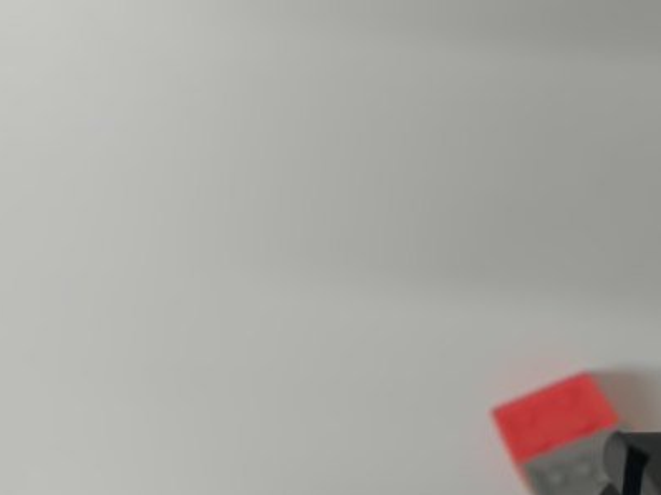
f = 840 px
[request] Which sits further from the lens, the grey block at (569, 492) or pixel (216, 441)?
[reply] pixel (216, 441)
[request] What is the direct line distance between the grey block at (569, 492) and the white table at (242, 159)? (in m) Roughly is fine. Just the number.
[reply] 0.21
[request] Is distance camera to the red cube at (554, 413) smaller than 0.2 metres?
[reply] No.
[request] please estimate depth for the white table at (242, 159)
(in m) Roughly is fine. Just the number.
[reply] 0.41
[request] How far back from the lens is pixel (408, 197)? (in m) Roughly is fine. Just the number.
[reply] 0.42
